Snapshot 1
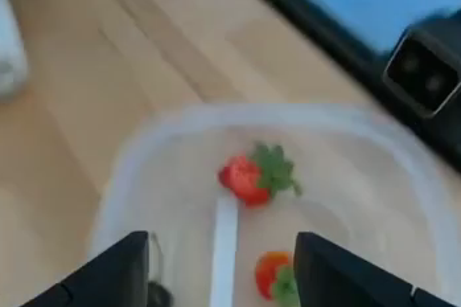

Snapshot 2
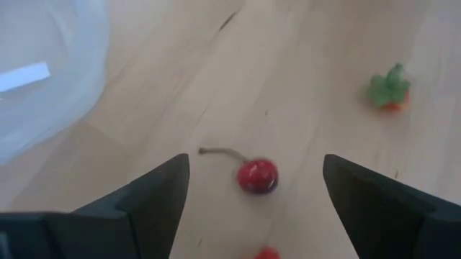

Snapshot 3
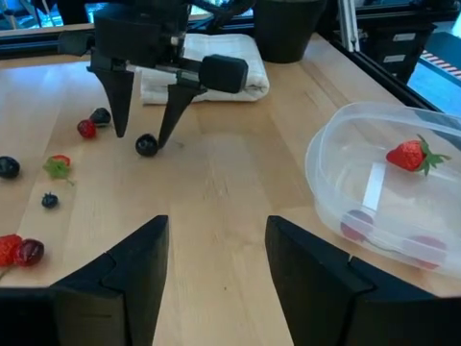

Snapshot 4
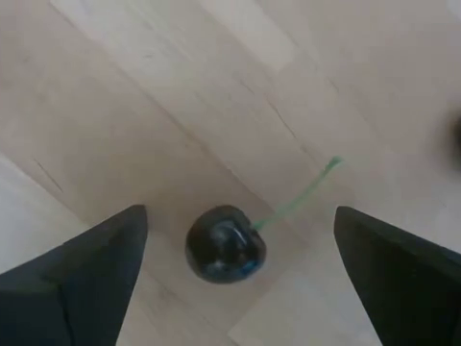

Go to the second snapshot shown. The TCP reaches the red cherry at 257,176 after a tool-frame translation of 0.5 cm right, 2.1 cm down and 2.8 cm forward.
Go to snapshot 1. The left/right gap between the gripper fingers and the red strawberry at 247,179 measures 2.4 cm right.
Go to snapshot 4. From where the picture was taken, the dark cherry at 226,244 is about 10.4 cm away.
